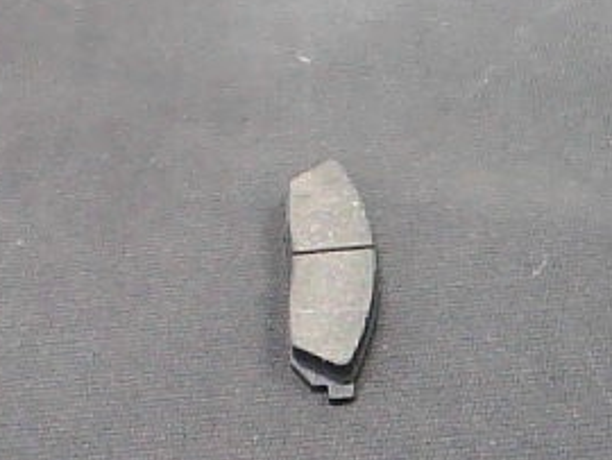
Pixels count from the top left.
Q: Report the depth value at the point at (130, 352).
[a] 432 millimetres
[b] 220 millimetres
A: [a]
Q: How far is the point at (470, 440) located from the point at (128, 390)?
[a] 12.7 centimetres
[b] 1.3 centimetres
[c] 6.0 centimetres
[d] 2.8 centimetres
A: [a]
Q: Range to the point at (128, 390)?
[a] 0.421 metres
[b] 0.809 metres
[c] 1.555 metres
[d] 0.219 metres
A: [a]
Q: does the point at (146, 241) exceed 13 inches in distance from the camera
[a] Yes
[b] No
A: [a]
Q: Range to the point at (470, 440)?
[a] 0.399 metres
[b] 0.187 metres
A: [a]
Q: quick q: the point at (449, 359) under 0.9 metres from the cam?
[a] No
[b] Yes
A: [b]
